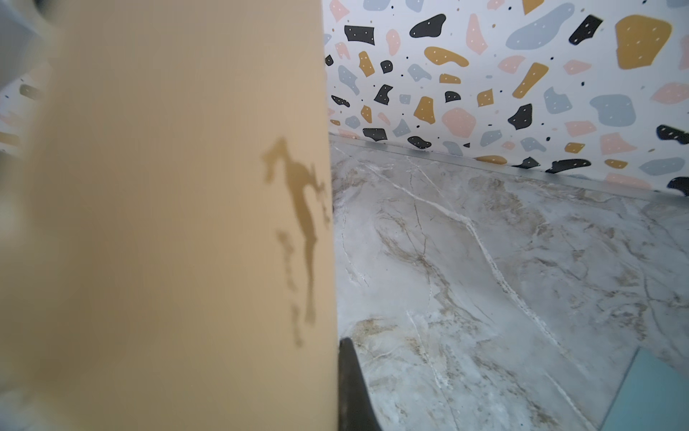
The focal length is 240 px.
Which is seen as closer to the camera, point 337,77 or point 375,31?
point 375,31

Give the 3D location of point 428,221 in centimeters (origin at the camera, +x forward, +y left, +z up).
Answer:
(40.5, -15.0, -1.2)

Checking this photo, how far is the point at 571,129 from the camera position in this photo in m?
0.364

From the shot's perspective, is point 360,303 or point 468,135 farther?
point 468,135

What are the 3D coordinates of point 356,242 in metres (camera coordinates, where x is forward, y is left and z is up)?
(0.412, -0.030, -0.046)

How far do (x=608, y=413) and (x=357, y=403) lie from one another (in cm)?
35.6

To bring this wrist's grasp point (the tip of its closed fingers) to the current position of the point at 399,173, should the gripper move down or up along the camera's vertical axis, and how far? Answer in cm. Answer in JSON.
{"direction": "up", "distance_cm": 12.5}

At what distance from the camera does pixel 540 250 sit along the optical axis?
345 mm

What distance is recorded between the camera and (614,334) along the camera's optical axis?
27.9 centimetres

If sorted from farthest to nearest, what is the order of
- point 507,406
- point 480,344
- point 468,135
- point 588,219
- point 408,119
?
point 408,119 → point 468,135 → point 588,219 → point 480,344 → point 507,406

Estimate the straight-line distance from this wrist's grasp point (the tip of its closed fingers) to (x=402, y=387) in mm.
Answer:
257

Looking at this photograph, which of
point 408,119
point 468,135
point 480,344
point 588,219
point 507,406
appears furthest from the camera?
point 408,119

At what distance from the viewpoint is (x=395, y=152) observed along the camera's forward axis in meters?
0.519

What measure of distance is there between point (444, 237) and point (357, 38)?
13.34 inches

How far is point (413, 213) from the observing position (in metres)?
0.421

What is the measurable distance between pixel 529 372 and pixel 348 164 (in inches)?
16.22

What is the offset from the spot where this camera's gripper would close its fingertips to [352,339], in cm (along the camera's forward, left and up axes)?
(23.7, -1.8, -11.0)

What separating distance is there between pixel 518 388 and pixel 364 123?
18.94 inches

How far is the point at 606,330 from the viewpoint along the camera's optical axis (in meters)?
0.282

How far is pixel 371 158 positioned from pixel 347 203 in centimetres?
12.0

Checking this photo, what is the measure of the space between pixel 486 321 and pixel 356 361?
1.007ft

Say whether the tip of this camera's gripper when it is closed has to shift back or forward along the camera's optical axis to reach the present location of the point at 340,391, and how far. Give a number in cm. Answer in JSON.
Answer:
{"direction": "back", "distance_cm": 2.4}

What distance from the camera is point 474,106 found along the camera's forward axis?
15.95 inches

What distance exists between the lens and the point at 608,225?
344 mm

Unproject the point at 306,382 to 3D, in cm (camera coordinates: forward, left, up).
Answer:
(12.7, 1.7, -8.3)

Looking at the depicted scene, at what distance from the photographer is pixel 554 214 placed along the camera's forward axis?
36.9 cm

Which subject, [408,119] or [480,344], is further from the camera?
[408,119]
